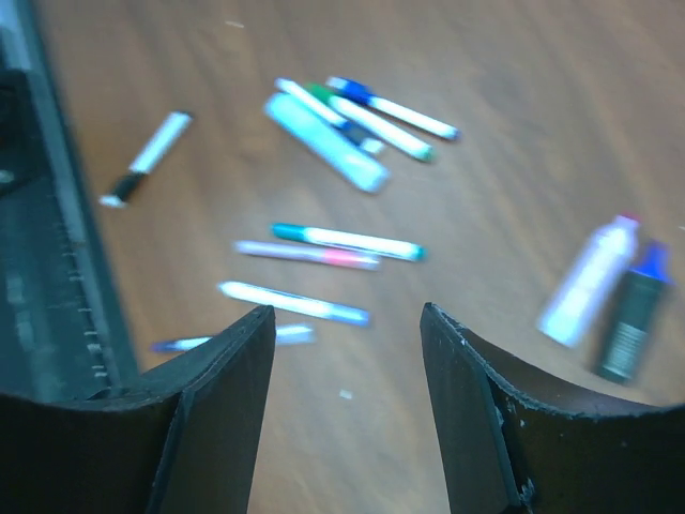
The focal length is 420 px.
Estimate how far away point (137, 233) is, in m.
0.385
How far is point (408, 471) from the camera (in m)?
0.303
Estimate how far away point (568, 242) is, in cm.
30.3
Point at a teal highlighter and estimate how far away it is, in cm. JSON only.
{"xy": [284, 107], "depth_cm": 35.3}
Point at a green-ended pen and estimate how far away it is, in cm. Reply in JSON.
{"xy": [393, 248], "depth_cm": 32.2}
